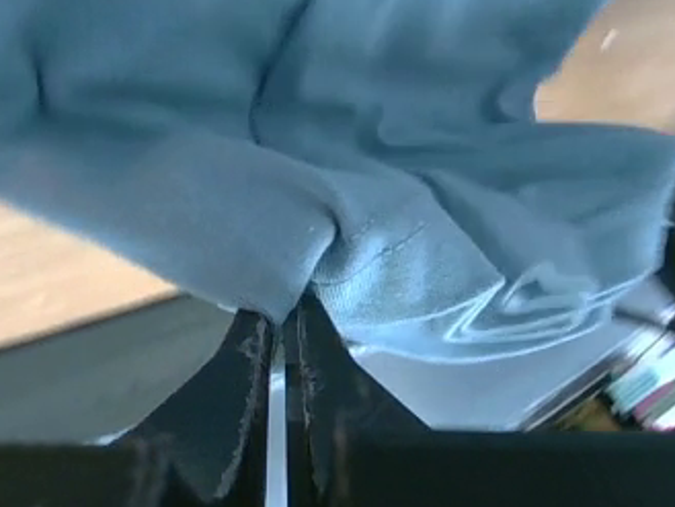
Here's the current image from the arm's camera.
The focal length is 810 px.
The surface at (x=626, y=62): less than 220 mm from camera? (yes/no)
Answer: No.
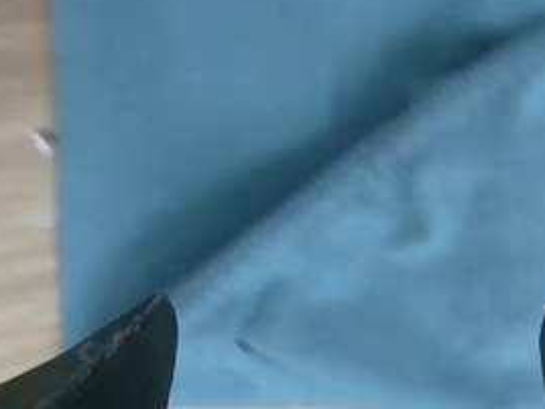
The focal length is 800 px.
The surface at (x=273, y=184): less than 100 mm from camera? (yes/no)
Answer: No.
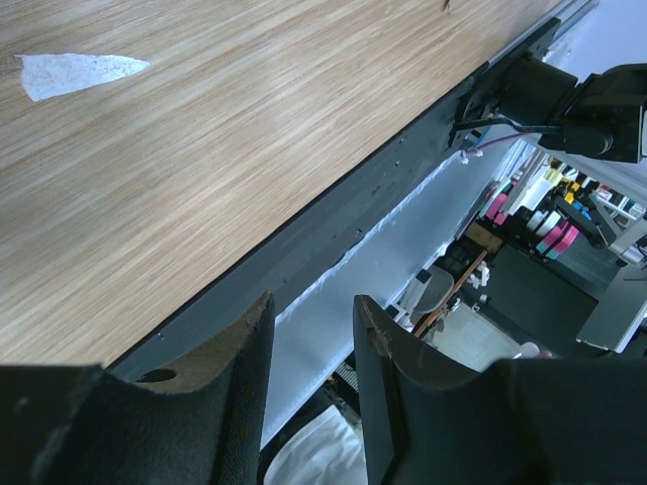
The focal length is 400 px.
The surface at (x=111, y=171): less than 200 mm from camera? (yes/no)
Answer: Yes.
